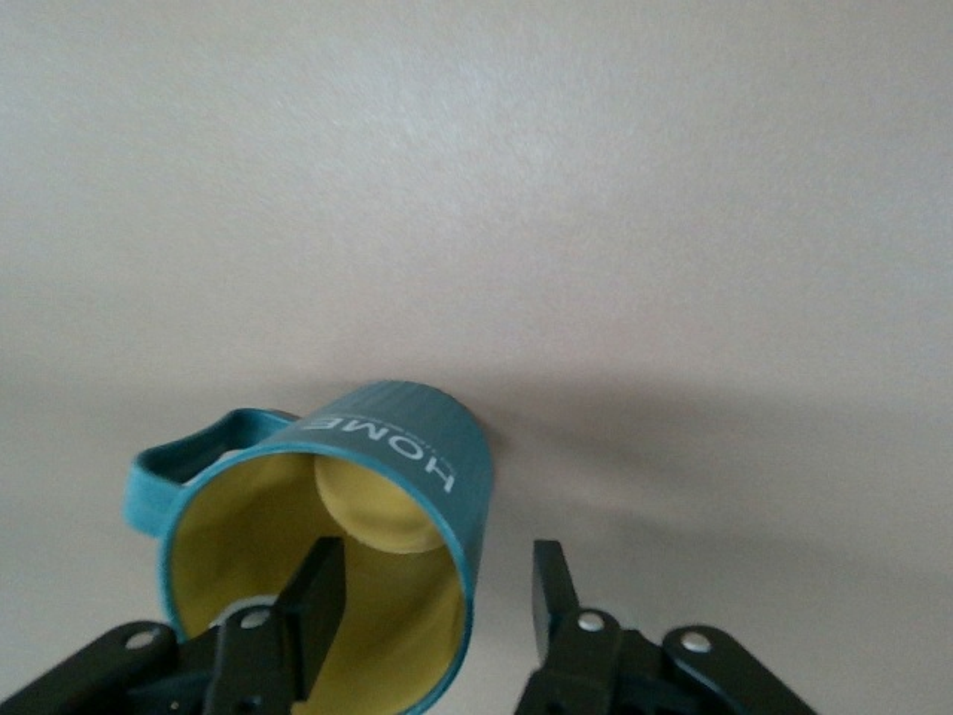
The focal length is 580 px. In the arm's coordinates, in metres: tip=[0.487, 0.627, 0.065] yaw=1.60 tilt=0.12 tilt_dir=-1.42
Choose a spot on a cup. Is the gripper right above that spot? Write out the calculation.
Cup: at (384, 469)
Going straight down, the gripper lands at: (471, 487)
Error right in the picture ≈ -0.009 m
Error up in the picture ≈ 0.037 m
Picture right, in the arm's axes = (cos(yaw), sin(yaw)) = (cos(1.60), sin(1.60)) = (-0.029, 1.000)
Picture up, in the arm's axes = (-sin(yaw), cos(yaw)) = (-1.000, -0.029)
Move = error right × picture right + error up × picture up = -0.009 × (-0.029, 1.000) + 0.037 × (-1.000, -0.029) = (-0.037, -0.010) m
New position = tip + move = (0.487, 0.627) + (-0.037, -0.010) = (0.450, 0.617) m
Length of the move = √((-0.037)² + (-0.010)²) = 0.038 m
Lined up (within 0.02 m)? 0.038 ≥ 0.02, so no
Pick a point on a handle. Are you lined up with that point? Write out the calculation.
Handle: at (160, 472)
Going straight down, the gripper lands at: (471, 487)
Error right in the picture ≈ -0.076 m
Error up in the picture ≈ 0.030 m
Picture right, in the arm's axes = (cos(yaw), sin(yaw)) = (cos(1.60), sin(1.60)) = (-0.029, 1.000)
Picture up, in the arm's axes = (-sin(yaw), cos(yaw)) = (-1.000, -0.029)
Move = error right × picture right + error up × picture up = -0.076 × (-0.029, 1.000) + 0.030 × (-1.000, -0.029) = (-0.028, -0.077) m
New position = tip + move = (0.487, 0.627) + (-0.028, -0.077) = (0.459, 0.550) m
Length of the move = √((-0.028)² + (-0.077)²) = 0.082 m
Lined up (within 0.02 m)? 0.082 ≥ 0.02, so no
